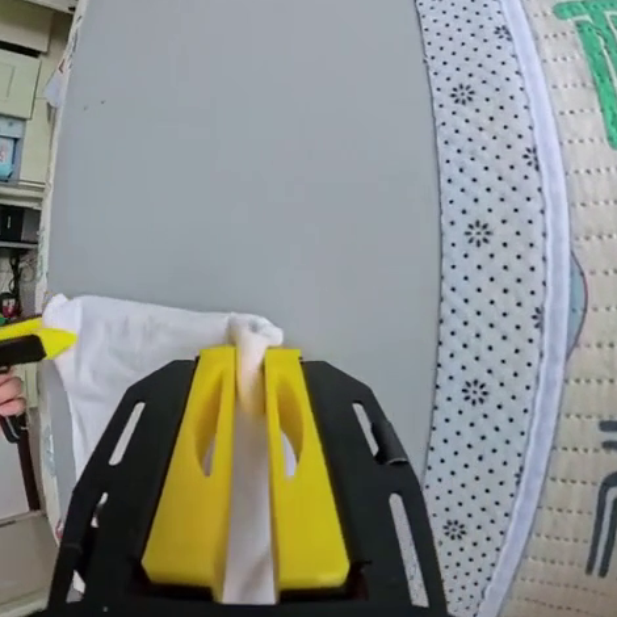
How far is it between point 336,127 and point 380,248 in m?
0.070

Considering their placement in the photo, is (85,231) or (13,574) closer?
(85,231)

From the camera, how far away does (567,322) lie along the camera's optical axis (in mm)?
137

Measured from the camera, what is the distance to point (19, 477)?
1.839 meters

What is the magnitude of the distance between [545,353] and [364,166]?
0.121 m

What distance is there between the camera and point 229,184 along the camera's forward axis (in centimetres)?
23.2

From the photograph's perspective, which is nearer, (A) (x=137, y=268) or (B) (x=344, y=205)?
(B) (x=344, y=205)

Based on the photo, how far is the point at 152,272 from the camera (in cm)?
27.2

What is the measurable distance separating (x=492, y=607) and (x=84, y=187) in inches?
19.24

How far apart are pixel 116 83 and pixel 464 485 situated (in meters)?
0.464

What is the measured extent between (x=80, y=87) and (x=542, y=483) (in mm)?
604

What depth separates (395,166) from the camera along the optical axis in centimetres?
17.2

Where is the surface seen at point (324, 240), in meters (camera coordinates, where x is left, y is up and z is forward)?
(-0.009, 0.036, 0.197)

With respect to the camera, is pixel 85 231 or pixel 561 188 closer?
pixel 561 188

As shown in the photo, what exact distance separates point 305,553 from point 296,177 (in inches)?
7.42

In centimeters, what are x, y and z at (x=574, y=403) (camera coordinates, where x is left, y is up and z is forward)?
(-11.6, -3.6, 13.4)

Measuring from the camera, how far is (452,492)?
0.518 feet

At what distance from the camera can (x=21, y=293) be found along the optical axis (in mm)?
1919

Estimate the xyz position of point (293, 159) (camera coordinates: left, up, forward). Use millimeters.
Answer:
(7, 85, 204)

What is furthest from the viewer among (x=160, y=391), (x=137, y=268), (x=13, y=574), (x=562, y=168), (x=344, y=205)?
(x=13, y=574)

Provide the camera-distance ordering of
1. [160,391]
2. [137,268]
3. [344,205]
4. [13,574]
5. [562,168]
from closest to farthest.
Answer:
[160,391]
[562,168]
[344,205]
[137,268]
[13,574]

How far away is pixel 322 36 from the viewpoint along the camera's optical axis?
0.192 m

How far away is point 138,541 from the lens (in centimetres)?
5.3
